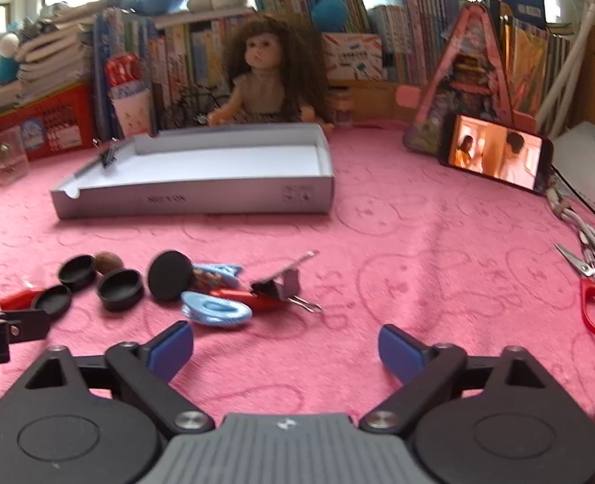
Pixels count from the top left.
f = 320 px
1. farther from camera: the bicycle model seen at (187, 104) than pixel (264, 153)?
Yes
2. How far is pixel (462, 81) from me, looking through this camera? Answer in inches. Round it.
~15 inches
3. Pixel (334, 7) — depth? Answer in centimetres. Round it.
~51 centimetres
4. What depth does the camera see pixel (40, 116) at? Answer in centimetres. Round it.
~54 centimetres
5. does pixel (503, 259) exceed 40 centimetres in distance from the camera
No
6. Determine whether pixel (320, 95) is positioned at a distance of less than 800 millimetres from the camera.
Yes
